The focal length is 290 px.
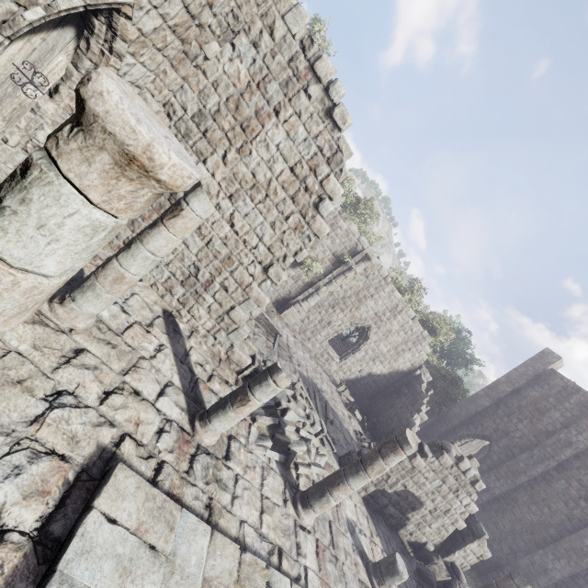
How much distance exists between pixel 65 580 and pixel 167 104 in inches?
321

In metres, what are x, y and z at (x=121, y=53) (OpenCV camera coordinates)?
(-2.94, -4.10, 5.01)

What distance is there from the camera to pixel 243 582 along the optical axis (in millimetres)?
4445

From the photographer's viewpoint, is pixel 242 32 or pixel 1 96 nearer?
pixel 1 96

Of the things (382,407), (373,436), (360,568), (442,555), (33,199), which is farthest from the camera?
(382,407)

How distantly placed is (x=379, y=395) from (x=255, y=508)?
16.8 meters

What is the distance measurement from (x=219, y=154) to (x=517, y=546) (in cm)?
2654

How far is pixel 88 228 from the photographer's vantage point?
1.46 metres

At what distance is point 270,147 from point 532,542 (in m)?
26.0

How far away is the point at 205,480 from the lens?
5.51 metres

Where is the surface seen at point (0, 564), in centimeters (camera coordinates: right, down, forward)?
(-283, 260, 283)

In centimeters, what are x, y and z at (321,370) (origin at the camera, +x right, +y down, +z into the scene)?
(171, 485, 1858)

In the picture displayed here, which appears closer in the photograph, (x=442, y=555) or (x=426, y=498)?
(x=426, y=498)

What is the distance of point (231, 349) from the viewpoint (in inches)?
346

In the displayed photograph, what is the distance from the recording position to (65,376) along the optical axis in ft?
14.8

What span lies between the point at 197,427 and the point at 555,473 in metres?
24.4

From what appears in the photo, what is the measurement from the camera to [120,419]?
15.9 feet

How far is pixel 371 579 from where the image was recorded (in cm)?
807

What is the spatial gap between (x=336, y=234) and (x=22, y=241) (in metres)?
16.9

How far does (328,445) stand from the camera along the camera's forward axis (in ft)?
35.9

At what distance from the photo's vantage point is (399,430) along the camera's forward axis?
1822cm

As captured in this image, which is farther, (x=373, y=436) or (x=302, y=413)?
(x=373, y=436)

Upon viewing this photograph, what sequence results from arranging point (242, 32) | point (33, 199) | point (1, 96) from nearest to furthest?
point (33, 199) < point (1, 96) < point (242, 32)
